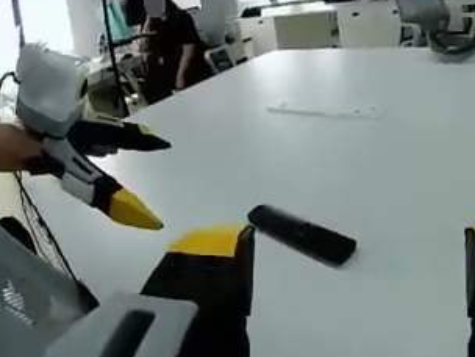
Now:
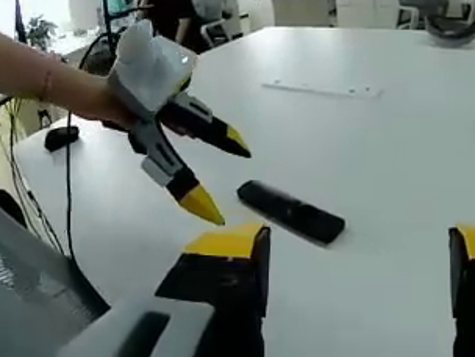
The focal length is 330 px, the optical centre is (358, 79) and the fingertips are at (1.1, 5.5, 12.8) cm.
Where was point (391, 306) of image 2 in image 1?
[403, 321]
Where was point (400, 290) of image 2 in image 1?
[412, 305]
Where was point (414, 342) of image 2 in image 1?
out of view
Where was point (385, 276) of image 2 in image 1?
[396, 293]
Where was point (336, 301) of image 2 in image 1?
[348, 319]
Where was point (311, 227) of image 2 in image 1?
[322, 249]
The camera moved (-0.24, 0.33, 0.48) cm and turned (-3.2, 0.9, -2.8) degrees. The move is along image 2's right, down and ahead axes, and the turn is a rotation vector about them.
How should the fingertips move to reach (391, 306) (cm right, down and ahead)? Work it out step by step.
In image 1: (403, 321)
Lens distortion: too large to triangulate
Estimated depth ≈ 24.4 cm
Right of the camera ≈ 2.9 cm
Down from the camera ≈ 20.2 cm
Offset = (right, down, depth) − fingertips = (2.9, 20.2, 24.4) − (1.1, 5.5, 12.8) = (1.8, 14.7, 11.6) cm
Would the fingertips close on that exact spot? no
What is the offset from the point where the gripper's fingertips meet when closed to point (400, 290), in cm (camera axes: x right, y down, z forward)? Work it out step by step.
In image 1: (412, 305)
Lens distortion: too large to triangulate
Estimated depth ≈ 26.0 cm
Right of the camera ≈ 3.9 cm
Down from the camera ≈ 19.6 cm
Offset = (right, down, depth) − fingertips = (3.9, 19.6, 26.0) − (1.1, 5.5, 12.8) = (2.8, 14.1, 13.2) cm
Would the fingertips close on that exact spot? no
